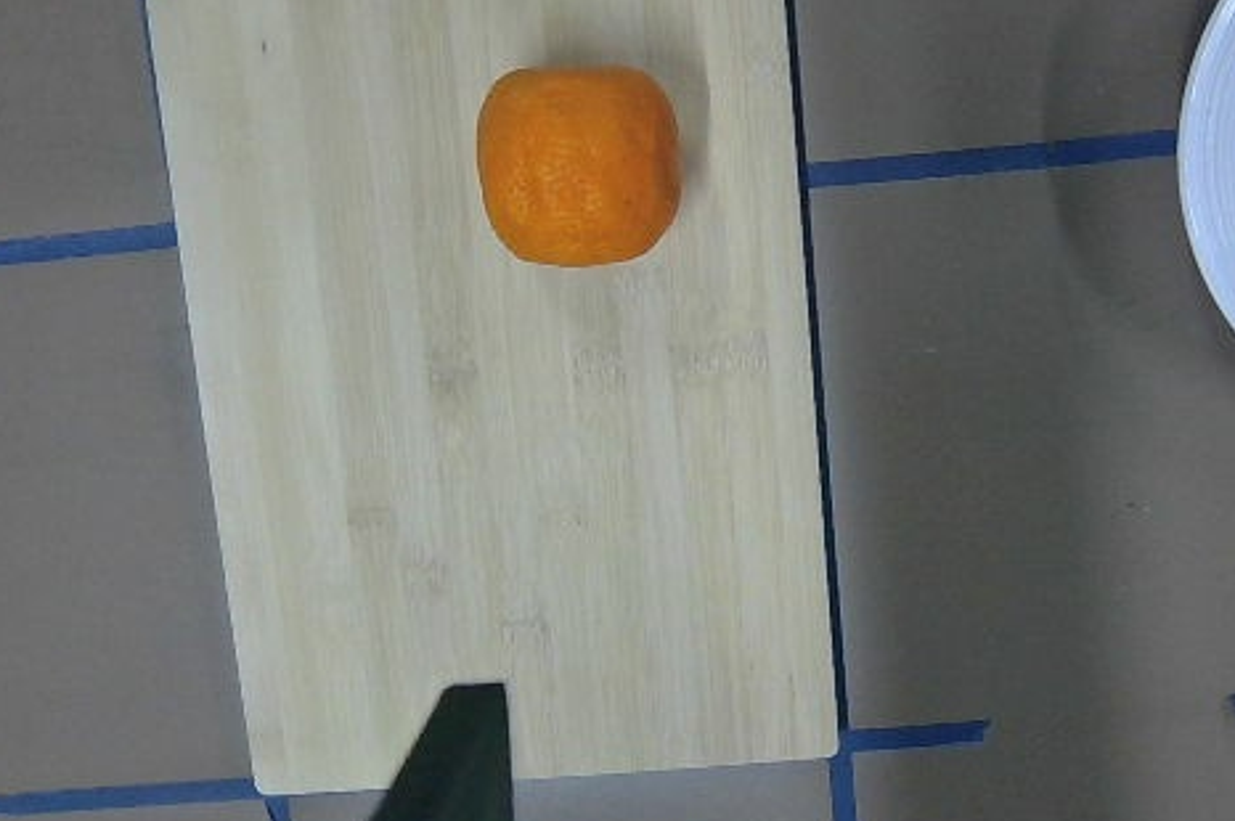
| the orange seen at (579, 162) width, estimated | 7 centimetres |
